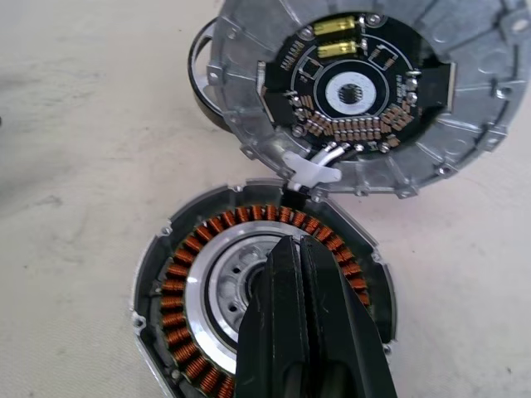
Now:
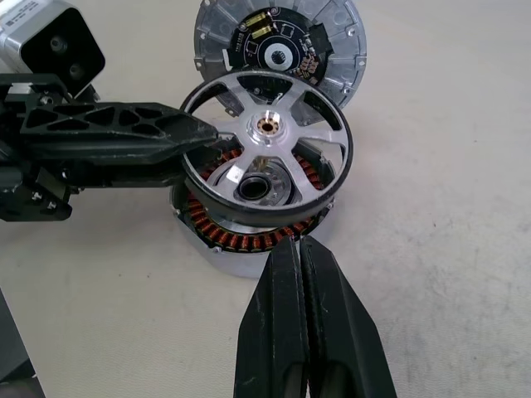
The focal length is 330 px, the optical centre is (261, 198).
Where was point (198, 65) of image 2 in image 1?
[213, 77]
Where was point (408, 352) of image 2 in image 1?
out of view
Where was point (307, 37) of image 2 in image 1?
[413, 76]
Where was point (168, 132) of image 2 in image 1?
moved
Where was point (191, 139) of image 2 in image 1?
moved
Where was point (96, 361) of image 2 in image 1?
out of view
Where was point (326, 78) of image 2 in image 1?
[418, 144]
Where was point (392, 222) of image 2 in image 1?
[451, 356]
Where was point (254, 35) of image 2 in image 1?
[322, 51]
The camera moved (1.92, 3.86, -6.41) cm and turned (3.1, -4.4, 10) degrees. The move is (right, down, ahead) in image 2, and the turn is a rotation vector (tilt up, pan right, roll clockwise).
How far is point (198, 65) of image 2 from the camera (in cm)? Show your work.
Match in image 1: (213, 77)
Lens distortion: small
Corrected for the turn = (213, 77) rotated by (-3.1, 4.4, -10) degrees = (221, 106)
Shift in y = 106 − 65 = 41 px
Pixels from centre = 106 − 198 = -92 px
Depth = (focal length × move down − pixels from centre × move ahead) / shift = (330 × 3.86 − (-92) × (-6.41)) / 41 = (1273.8 − 589.72) / 41 = 684.08 / 41 = 16.7 cm
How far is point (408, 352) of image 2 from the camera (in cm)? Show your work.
Match in image 1: out of view, so can't triangulate
Depth by eye ≈ 14.2 cm
